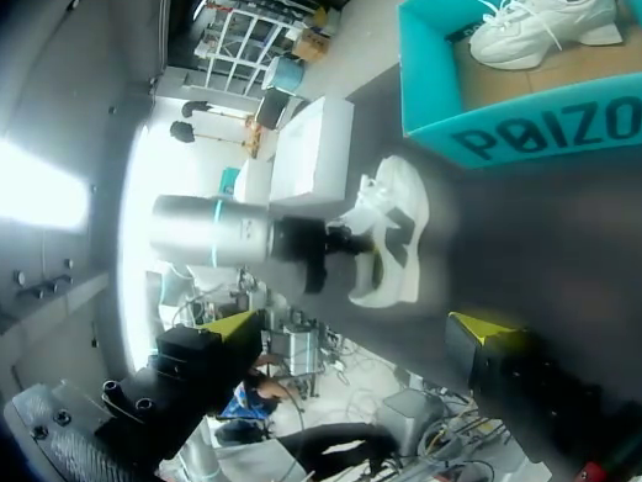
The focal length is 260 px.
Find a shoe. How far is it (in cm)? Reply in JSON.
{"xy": [391, 212], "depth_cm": 45.7}
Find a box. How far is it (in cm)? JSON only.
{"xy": [311, 47], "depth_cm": 269.3}
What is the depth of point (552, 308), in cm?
26.3
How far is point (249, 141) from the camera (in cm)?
445.7
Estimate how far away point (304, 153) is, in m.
0.738
